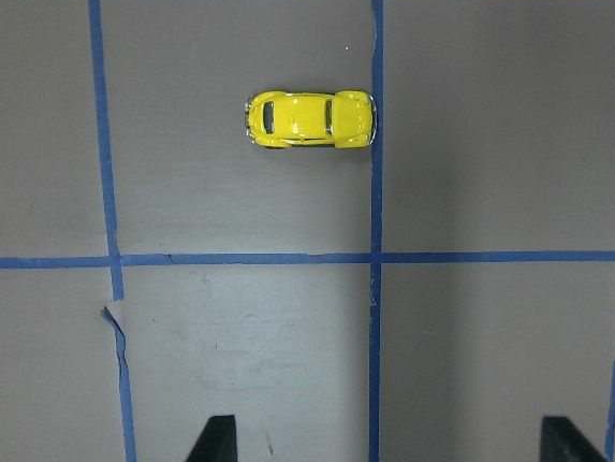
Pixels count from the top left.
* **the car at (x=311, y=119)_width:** 4.4 cm.
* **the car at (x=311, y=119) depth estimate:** 41.4 cm.
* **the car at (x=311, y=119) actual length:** 11.5 cm.
